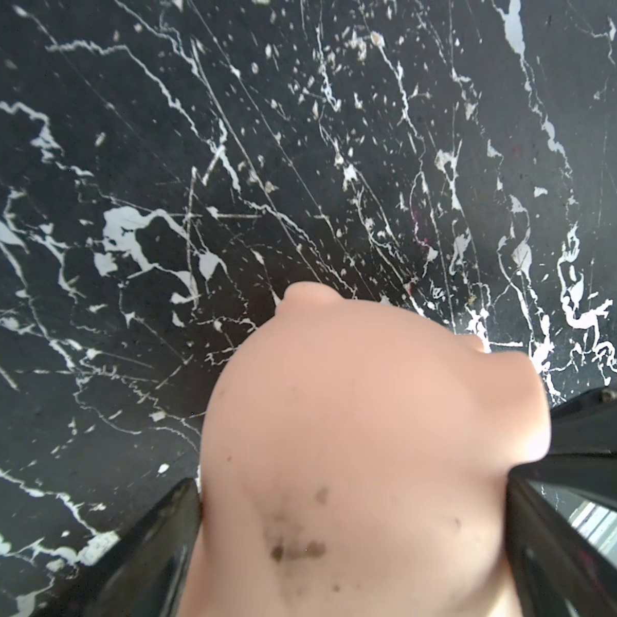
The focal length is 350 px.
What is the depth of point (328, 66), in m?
0.132
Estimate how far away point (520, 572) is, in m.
0.088
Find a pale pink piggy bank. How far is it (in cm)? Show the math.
Pixel: (369, 427)
Edge pixels: (201, 444), (504, 482)
Size in pixels = √((504 - 201)² + (482 - 444)²) = 305 px
Actual size ≈ 7.9 cm
Distance from the camera = focal length · actual size / size in pixels = 350 · 7.9 / 305 = 9.1 cm
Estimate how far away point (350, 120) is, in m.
0.141
